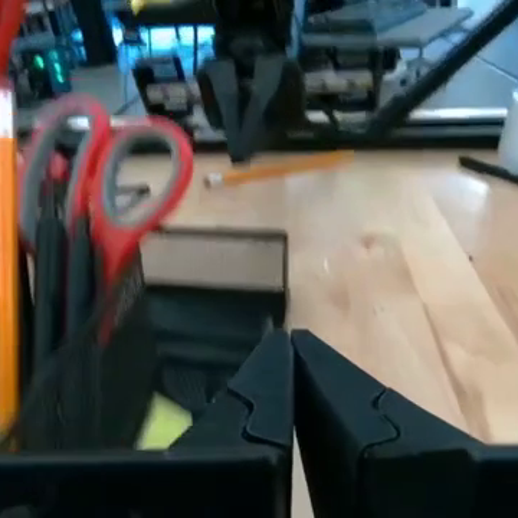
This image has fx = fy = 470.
Fingertips to the orange pencil at column 5, row 245: how far? [centimetres] No need to be exact. Digits only.
12
